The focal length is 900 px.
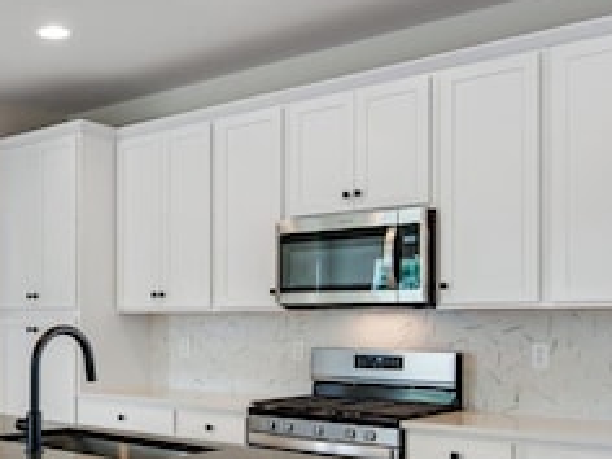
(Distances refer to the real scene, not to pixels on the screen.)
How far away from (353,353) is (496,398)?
2.33 feet

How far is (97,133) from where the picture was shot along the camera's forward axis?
200 inches

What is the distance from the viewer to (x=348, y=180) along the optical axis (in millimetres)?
4196

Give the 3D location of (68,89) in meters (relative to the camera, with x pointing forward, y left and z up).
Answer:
(5.31, 1.41, 0.83)

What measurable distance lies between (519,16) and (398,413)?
1.76 m

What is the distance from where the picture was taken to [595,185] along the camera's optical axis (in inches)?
141

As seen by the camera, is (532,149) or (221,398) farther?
(221,398)

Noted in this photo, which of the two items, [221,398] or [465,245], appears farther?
[221,398]

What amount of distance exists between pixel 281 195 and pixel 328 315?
0.65 meters

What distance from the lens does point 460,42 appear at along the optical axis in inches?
170

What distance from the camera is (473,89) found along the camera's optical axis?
12.8 feet

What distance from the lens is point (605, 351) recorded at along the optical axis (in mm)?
3838

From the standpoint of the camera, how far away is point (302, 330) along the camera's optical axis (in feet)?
15.3

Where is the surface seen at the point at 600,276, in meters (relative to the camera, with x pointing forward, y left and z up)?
(3.55, -1.06, -0.19)

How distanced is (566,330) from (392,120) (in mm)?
1142

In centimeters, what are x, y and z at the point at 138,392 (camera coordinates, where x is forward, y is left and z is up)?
(496, 95, -93)

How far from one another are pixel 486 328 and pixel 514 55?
3.75 ft

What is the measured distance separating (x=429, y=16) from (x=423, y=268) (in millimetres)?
1198

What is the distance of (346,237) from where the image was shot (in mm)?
4143

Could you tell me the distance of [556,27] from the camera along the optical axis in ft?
13.0

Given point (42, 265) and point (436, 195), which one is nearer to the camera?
point (436, 195)
